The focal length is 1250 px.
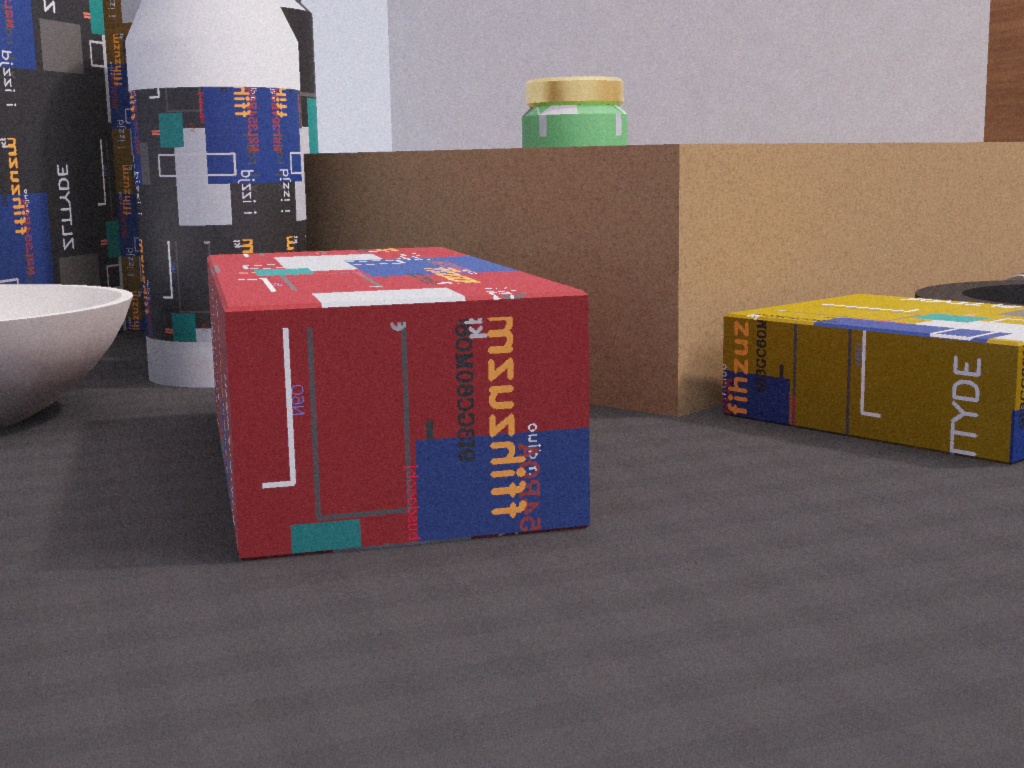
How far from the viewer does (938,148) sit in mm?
458

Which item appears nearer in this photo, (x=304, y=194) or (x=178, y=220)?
(x=178, y=220)

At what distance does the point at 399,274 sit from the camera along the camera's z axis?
0.913 feet

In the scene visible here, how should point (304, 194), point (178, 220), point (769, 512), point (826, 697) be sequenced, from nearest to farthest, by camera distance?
1. point (826, 697)
2. point (769, 512)
3. point (178, 220)
4. point (304, 194)

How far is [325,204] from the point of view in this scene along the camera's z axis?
0.437m

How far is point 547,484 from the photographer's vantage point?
0.791ft

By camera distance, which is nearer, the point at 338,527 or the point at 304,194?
the point at 338,527

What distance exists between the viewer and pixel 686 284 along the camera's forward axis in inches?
13.60

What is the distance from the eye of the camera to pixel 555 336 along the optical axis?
23.7 cm

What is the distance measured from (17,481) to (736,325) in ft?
0.617

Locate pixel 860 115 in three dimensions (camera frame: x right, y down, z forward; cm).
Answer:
(100.9, -77.7, 361.5)

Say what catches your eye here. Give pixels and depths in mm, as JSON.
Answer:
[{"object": "box", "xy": [883, 372], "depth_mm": 310}]

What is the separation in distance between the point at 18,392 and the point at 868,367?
22.2cm

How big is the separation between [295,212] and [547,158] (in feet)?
0.317

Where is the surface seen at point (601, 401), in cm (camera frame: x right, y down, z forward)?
(2.6, 0.5, 36.7)

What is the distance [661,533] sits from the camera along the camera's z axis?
9.51 inches

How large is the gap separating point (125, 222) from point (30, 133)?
0.067 metres

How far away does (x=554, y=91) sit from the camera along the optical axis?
68.4 cm
